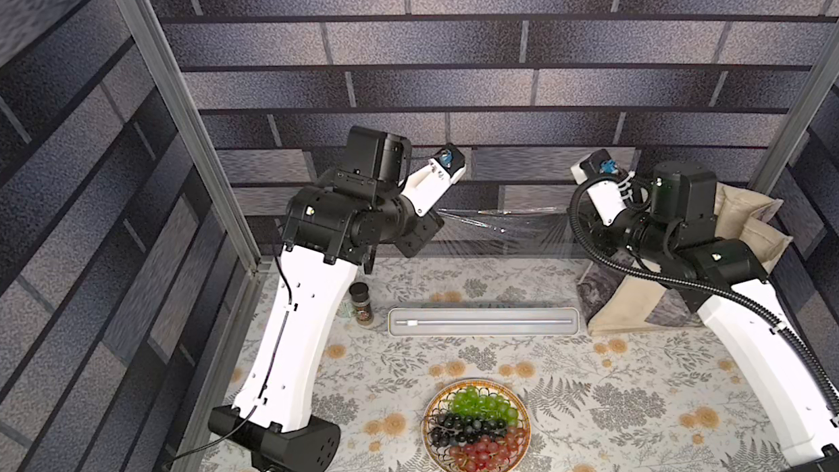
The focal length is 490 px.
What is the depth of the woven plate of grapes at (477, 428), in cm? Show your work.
Opposite edges: (440, 465), (514, 391)
Physical span: about 19.7 cm
Span in pixels = sqrt((514 - 440)^2 + (465 - 391)^2) = 105 px
Distance from the camera = focal length * physical span / span in pixels = 490 * 19.7 / 105 = 91.9 cm
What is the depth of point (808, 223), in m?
0.96
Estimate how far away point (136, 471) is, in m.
0.84
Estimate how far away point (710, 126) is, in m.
1.01
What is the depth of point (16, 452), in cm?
60.9
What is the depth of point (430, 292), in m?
1.17
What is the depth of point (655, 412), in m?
0.97
